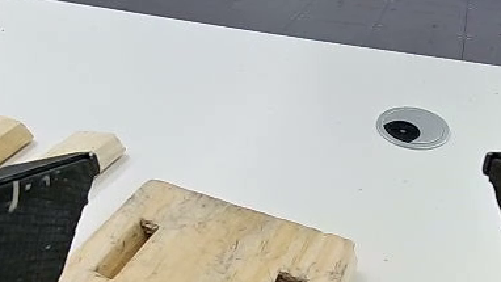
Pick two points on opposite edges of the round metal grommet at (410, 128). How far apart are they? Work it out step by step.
True size ≈ 5.8 cm
Edges: (378, 128), (449, 128)
Size in the image = 449 − 378 = 71 px
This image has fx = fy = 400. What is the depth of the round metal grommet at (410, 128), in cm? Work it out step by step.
Distance from the camera = focal length × true size ÷ size in the image = 400 × 5.8 ÷ 71 = 32.7 cm
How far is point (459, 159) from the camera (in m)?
0.298
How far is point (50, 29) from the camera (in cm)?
49.5
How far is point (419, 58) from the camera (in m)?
0.420
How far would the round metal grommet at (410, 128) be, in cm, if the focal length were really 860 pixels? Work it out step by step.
Distance from the camera = focal length × true size ÷ size in the image = 860 × 5.8 ÷ 71 = 70.3 cm
